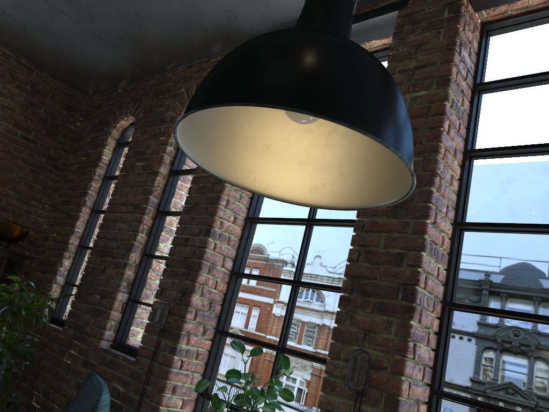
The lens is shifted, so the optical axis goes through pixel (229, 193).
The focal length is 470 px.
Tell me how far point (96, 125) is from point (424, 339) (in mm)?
3418

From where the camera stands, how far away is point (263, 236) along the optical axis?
9.11 feet

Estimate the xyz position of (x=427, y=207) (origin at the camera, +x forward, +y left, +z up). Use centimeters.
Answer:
(185, -77, -5)

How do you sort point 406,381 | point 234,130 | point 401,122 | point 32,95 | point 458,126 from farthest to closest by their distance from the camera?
point 32,95 > point 458,126 > point 406,381 > point 234,130 > point 401,122

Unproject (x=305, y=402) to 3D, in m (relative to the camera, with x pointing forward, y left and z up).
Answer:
(2.18, -0.35, -0.96)

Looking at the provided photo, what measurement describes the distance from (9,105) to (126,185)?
59.8 inches

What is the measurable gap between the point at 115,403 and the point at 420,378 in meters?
1.68

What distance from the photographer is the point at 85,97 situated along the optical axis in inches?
184

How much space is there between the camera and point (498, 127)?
2.08m

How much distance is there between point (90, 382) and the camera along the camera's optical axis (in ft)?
8.25

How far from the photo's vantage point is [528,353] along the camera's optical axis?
168cm

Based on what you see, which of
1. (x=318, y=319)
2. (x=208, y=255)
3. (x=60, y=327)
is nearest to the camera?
(x=318, y=319)

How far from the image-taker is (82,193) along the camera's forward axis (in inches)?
156

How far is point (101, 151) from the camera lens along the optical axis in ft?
13.3

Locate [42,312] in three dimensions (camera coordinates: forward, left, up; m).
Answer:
(2.89, 1.14, -0.73)

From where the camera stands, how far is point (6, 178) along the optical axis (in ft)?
13.6

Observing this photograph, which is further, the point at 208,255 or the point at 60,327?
the point at 60,327

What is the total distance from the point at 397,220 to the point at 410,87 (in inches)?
24.7

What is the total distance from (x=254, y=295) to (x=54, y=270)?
189cm

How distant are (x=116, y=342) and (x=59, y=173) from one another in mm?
2063

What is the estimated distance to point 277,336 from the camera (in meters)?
2.43

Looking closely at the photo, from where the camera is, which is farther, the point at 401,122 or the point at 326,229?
the point at 326,229

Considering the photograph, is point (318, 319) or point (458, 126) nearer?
point (458, 126)
